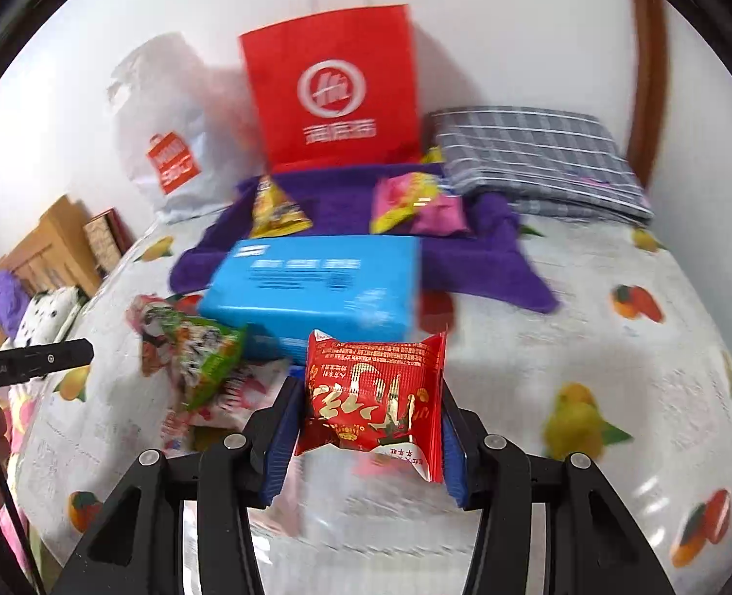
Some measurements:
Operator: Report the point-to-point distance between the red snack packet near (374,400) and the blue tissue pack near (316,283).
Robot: Roughly 0.11 m in a straight line.
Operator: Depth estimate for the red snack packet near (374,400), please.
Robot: The depth is 0.10 m.
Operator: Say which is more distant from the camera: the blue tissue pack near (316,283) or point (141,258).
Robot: Point (141,258) is the more distant one.
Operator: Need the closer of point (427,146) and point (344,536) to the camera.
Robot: point (344,536)
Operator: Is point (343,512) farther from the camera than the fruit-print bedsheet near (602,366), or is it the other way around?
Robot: The fruit-print bedsheet near (602,366) is the more distant one.
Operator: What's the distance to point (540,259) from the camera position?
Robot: Estimated at 0.27 m.
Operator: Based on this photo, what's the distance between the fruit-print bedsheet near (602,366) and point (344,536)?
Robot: Close to 0.22 m.
